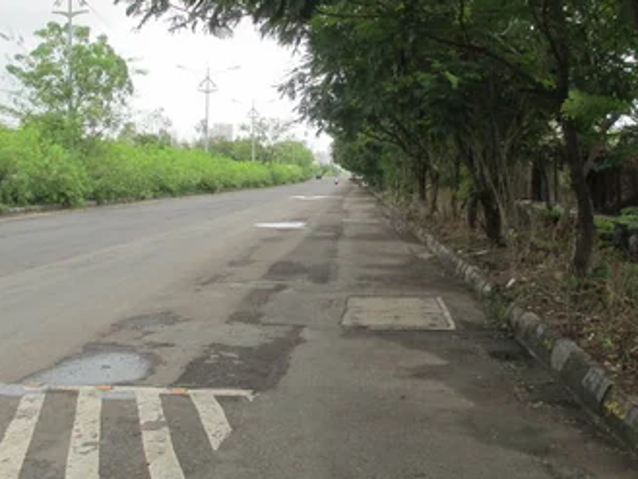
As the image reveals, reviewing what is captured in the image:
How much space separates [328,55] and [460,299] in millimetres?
3310

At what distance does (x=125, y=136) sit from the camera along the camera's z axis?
131 ft

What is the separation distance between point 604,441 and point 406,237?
47.9 ft

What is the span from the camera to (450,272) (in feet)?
39.7

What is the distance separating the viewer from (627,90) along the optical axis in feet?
24.8

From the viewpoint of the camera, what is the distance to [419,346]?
6.97 m

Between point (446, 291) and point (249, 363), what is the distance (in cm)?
448

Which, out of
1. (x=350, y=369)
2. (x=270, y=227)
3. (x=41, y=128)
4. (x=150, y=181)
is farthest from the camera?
(x=150, y=181)

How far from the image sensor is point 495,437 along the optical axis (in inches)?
183

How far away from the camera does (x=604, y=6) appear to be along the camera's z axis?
645 cm

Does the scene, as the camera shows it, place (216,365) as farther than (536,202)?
No

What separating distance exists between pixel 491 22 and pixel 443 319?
304 cm

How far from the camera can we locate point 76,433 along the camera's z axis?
4528 mm

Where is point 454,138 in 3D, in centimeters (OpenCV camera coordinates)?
(216, -161, 1241)

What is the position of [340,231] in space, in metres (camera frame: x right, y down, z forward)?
(0.56, -0.22, 20.60)

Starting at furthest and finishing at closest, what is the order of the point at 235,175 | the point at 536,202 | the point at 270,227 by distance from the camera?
1. the point at 235,175
2. the point at 270,227
3. the point at 536,202

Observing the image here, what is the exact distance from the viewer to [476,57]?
8.67 meters

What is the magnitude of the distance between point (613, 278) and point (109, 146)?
32151 millimetres

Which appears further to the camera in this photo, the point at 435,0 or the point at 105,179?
the point at 105,179

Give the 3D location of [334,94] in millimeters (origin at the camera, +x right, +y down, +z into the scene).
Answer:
(283, -2649, 14074)

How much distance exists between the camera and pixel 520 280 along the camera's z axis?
346 inches

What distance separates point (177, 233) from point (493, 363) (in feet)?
42.3

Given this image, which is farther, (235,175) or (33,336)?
(235,175)
